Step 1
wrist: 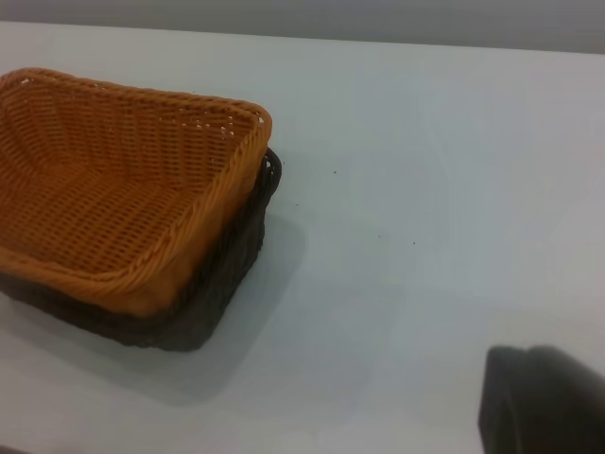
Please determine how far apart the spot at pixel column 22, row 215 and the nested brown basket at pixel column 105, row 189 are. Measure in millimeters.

About 73 millimetres.

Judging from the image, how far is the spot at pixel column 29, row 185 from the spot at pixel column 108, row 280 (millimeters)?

About 264 millimetres.

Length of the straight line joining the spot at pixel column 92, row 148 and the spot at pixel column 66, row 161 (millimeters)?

About 34 millimetres.

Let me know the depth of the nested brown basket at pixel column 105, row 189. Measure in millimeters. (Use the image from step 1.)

About 532 millimetres.

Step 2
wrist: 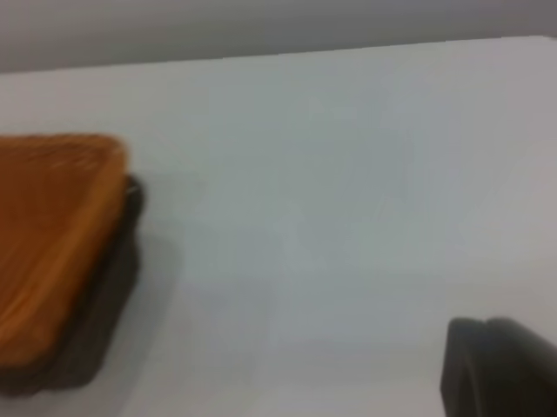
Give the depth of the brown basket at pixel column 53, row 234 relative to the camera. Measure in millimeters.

About 465 millimetres.

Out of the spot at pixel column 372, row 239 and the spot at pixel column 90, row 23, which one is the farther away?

The spot at pixel column 90, row 23.

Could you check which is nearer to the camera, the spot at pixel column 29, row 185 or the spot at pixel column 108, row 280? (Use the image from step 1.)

The spot at pixel column 108, row 280.

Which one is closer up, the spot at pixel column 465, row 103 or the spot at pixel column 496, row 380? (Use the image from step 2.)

The spot at pixel column 496, row 380.

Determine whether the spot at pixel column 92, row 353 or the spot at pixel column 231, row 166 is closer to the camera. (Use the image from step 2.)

The spot at pixel column 92, row 353.

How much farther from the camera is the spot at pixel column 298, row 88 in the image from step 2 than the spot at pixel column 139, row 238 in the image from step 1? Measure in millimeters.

77 millimetres.

